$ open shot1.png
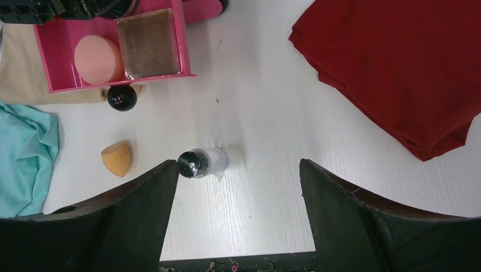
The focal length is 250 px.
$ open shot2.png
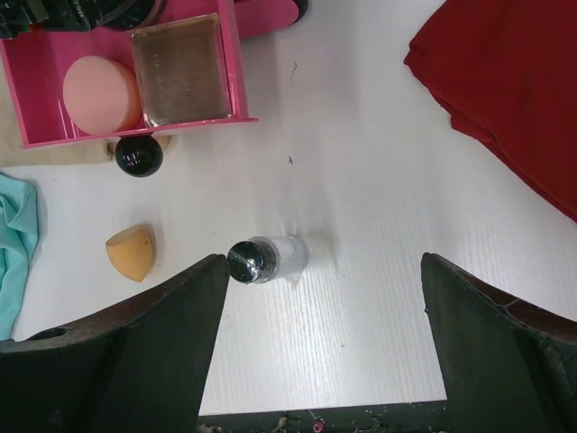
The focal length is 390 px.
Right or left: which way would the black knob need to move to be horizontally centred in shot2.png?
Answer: Right.
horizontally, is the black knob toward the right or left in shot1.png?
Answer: Left.
